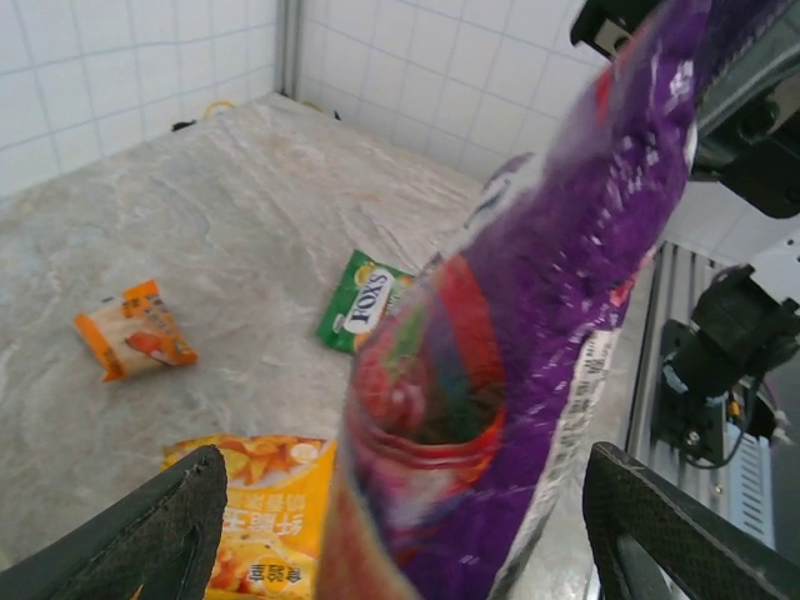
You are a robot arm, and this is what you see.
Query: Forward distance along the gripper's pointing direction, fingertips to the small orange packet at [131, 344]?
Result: The small orange packet at [131, 344] is 280 millimeters ahead.
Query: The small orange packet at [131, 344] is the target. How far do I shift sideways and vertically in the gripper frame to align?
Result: In gripper coordinates, pointing the fingers straight at the small orange packet at [131, 344] calls for a shift of 230 millimeters left and 149 millimeters down.
